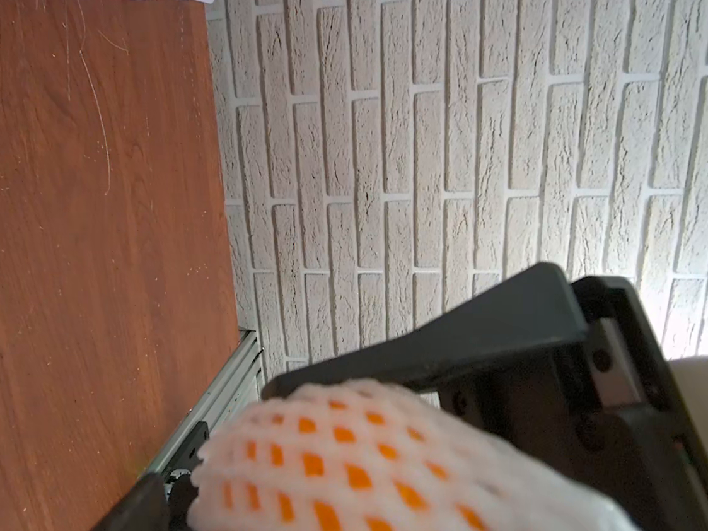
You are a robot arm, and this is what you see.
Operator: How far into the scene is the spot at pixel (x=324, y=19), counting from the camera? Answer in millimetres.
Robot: 581 mm.
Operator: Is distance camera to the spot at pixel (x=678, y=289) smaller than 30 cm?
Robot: No.
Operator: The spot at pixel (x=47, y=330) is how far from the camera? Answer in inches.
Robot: 12.5 in.
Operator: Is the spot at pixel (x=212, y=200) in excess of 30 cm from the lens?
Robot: Yes.
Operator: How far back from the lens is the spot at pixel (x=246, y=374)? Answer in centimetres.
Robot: 69.5 cm.
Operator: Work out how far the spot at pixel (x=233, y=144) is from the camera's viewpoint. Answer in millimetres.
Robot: 654 mm.
